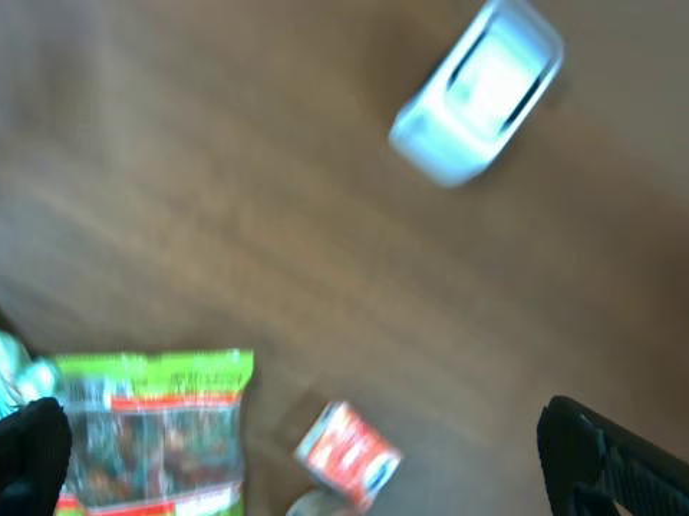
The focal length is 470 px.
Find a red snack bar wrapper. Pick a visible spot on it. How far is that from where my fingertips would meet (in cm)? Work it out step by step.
Where the fingertips would meet: pixel (304, 423), depth ≈ 9.5 cm
Red snack bar wrapper: pixel (345, 452), depth ≈ 36.6 cm
Forward = object depth - fingertip depth = 36.6 - 9.5 = 27.1 cm
Right of the fingertips ≈ 2.9 cm
Down from the fingertips ≈ 11.9 cm
Straight-line distance = sqrt(forward^2 + right^2 + down^2) = sqrt(27.1^2 + 2.9^2 + 11.9^2) = 29.7 cm
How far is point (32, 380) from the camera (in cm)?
27.7
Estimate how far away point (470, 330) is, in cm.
45.1
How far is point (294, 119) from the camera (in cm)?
41.7
